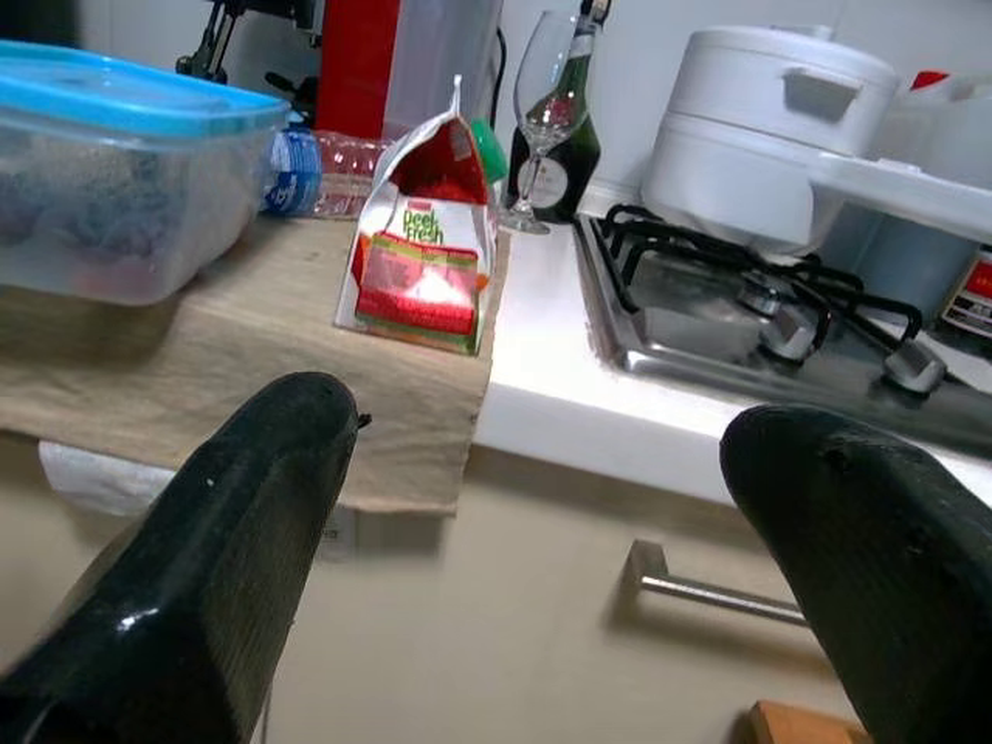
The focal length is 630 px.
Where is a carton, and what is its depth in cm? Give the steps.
Pixel: (420, 248)
Endpoints: (370, 196), (493, 222)
Span in the image = √((493 - 370)² + (222 - 196)²) = 126 px
True span ≈ 5.3 cm
Distance = focal length · true span / span in the image = 630 · 5.3 / 126 = 26.5 cm
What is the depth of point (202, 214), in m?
0.255
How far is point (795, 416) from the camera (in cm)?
8.7
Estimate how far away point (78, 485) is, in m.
0.297
